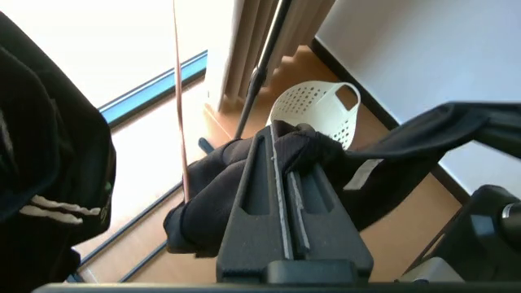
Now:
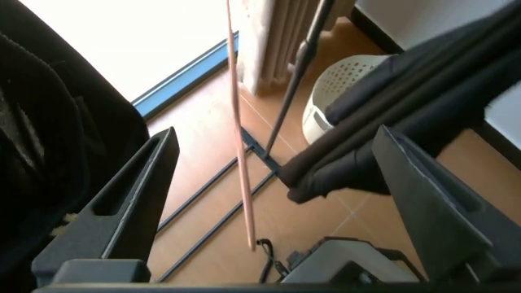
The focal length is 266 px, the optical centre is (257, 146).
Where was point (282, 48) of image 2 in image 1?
[246, 69]
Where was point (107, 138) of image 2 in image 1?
[75, 138]
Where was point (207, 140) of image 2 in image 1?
[171, 150]
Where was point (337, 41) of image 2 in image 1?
[298, 66]
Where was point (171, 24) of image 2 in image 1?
[142, 37]
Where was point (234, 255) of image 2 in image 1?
[190, 263]
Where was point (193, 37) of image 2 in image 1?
[163, 51]
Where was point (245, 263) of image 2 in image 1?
[200, 271]
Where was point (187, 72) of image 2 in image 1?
[155, 84]
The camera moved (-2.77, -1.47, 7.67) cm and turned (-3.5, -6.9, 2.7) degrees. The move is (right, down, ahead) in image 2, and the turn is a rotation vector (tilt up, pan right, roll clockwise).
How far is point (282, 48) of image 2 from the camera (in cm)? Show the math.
Same point in image 1: (246, 69)
Lens distortion: small
With the camera's turn undone = (246, 69) rotated by (3.5, 6.9, -2.7) degrees = (274, 51)
Disparity in x = 274 - 282 = -8 px, too small to triangulate
Depth by eye ≈ 107.5 cm
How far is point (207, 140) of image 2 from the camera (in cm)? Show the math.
Same point in image 1: (171, 150)
Lens distortion: small
With the camera's turn undone = (171, 150) rotated by (3.5, 6.9, -2.7) degrees = (205, 137)
Disparity in y = 137 - 140 = -3 px, too small to triangulate
Depth by eye ≈ 122.7 cm
